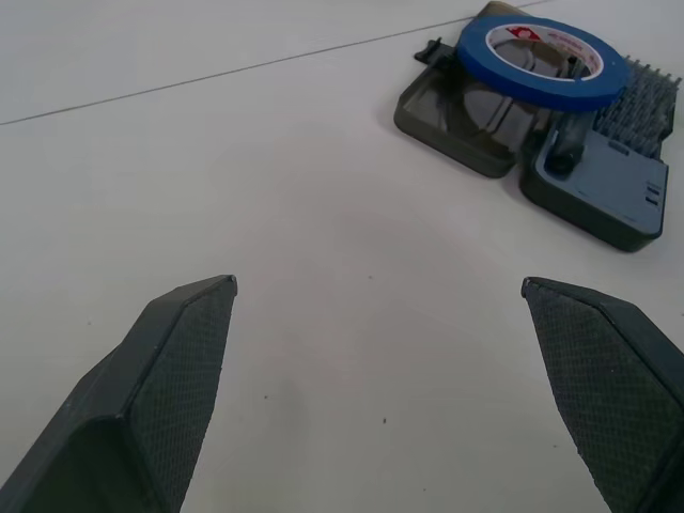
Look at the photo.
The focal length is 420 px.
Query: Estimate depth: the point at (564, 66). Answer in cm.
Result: 31.0
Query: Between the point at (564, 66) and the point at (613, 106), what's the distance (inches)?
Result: 1.9
